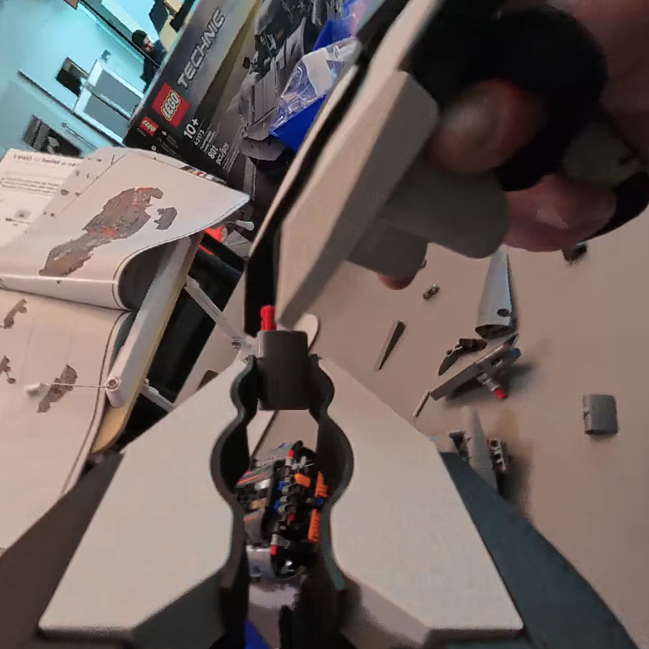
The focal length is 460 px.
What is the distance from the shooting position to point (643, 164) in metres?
0.178

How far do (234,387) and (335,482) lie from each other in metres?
0.035

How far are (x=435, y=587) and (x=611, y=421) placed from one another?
253mm

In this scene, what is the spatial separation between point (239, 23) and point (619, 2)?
0.694 meters

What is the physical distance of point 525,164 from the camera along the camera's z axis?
0.147 m

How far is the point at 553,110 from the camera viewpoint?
0.139 metres

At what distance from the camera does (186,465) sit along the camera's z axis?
3.36 inches

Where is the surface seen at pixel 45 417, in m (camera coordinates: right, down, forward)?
(-0.272, 0.092, 0.417)

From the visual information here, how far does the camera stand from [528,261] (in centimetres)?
38.8

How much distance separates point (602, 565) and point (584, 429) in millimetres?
78

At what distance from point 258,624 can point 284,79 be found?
0.735 meters

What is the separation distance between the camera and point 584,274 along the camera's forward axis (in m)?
0.346

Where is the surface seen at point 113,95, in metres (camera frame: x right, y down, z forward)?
(-0.656, -0.668, 1.515)

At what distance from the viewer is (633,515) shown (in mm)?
239

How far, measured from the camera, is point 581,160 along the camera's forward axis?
172mm

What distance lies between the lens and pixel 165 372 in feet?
5.062

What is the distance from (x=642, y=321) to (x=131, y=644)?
32.6cm

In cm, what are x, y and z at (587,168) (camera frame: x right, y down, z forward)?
(8.4, -4.8, 17.3)
